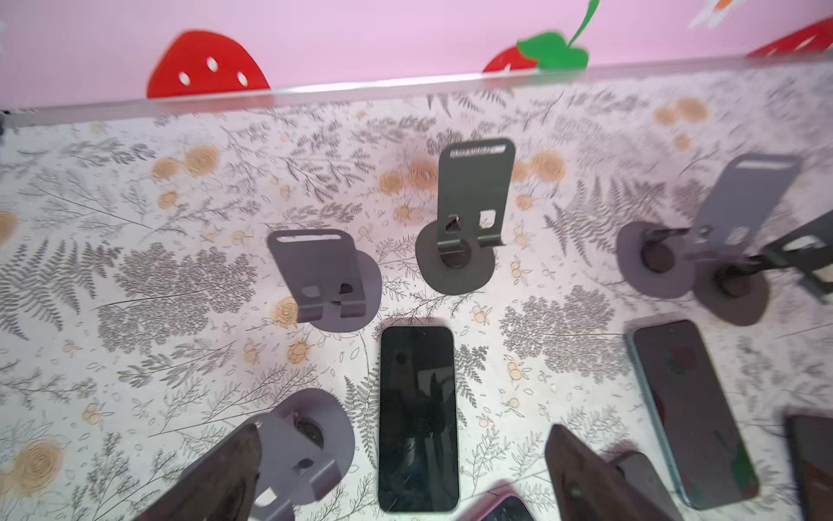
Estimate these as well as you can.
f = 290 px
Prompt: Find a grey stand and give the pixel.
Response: [287, 451]

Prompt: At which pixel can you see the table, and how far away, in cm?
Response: [134, 315], 29.1 cm

